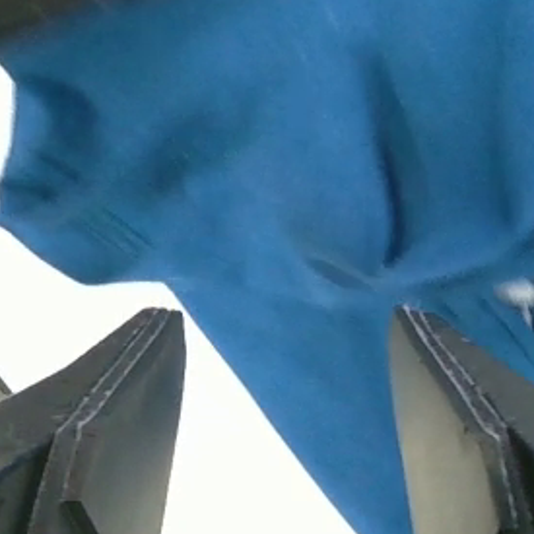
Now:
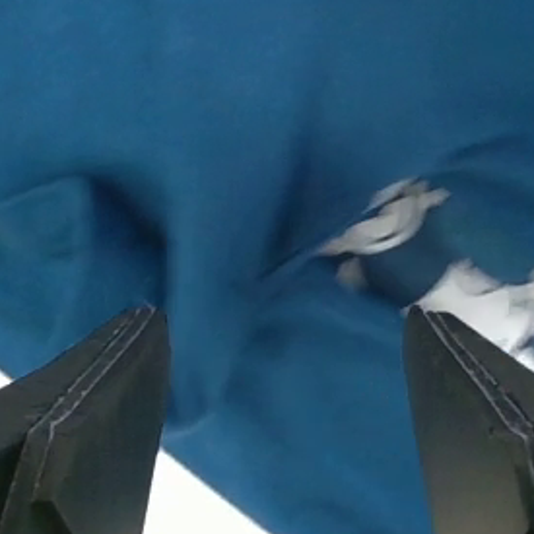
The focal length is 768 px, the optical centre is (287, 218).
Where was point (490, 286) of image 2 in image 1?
out of view
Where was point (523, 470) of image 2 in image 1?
on the gripper
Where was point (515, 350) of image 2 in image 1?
out of view
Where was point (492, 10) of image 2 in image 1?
out of view
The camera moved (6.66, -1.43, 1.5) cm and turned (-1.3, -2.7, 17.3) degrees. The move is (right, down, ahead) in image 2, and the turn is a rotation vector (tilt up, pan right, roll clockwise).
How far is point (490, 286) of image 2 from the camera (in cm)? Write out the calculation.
Same point in image 1: out of view, so can't triangulate
Depth by eye ≈ 19.5 cm
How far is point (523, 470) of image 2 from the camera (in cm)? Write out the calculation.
Same point in image 1: it moves with the camera, so can't triangulate
Depth by eye ≈ 8.0 cm
